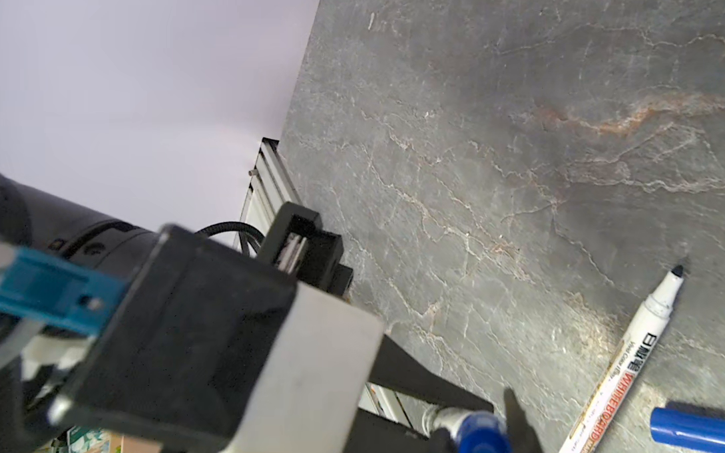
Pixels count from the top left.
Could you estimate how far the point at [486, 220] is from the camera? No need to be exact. 12 inches
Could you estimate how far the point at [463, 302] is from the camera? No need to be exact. 12 inches
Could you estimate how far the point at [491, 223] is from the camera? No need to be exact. 12 inches
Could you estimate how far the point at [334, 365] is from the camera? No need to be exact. 4 inches
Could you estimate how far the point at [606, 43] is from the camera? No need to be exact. 9 inches
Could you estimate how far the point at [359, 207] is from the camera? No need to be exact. 18 inches
